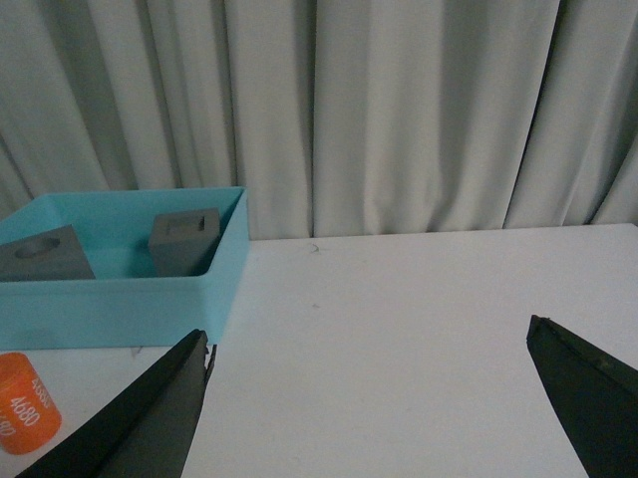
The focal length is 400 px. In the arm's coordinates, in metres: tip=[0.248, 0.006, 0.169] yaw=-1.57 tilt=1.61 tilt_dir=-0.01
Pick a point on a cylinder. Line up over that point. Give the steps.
Cylinder: pixel (25, 414)
Going straight down, the gripper lands: below the image
Gap right in the image ~ -0.266 m
Gap up in the image ~ 0.152 m
Image right, in the arm's axes = (cos(yaw), sin(yaw)) = (cos(-1.57), sin(-1.57)) = (0.001, -1.000)
Image up, in the arm's axes = (-sin(yaw), cos(yaw)) = (1.000, 0.001)
Move = gap right * image right + gap up * image up = -0.266 * (0.001, -1.000) + 0.152 * (1.000, 0.001) = (0.152, 0.266) m
Target = tip + move = (0.248, 0.006) + (0.152, 0.266) = (0.400, 0.272) m
Length of the move = sqrt(0.152**2 + 0.266**2) = 0.306 m
Lined up before the move (within 0.02 m)? 0.306 >= 0.02, so no
